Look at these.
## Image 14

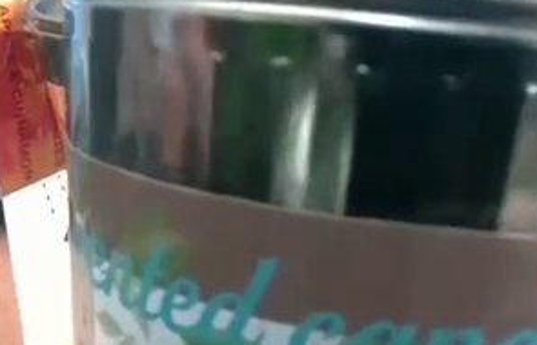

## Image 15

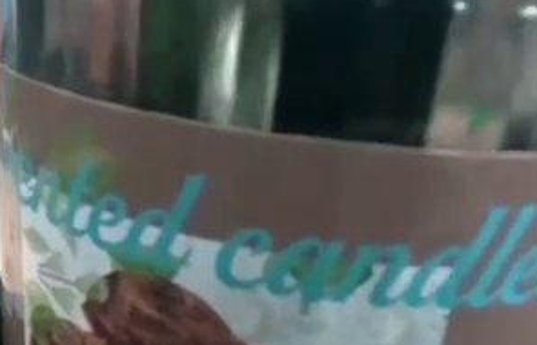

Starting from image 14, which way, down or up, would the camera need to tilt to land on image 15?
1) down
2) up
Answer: 1
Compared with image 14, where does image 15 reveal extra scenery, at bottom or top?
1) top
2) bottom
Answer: 2
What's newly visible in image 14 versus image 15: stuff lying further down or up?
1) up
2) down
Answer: 1
